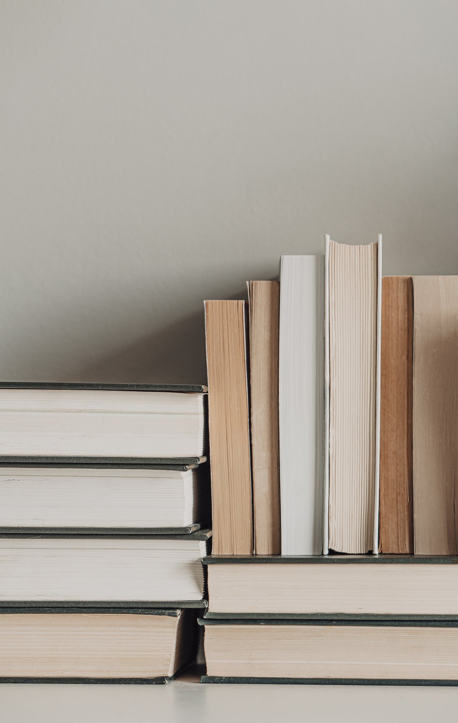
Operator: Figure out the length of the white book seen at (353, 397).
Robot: 205 mm.
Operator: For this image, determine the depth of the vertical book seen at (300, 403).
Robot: 617 mm.
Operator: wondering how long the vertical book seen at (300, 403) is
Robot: 201 mm.
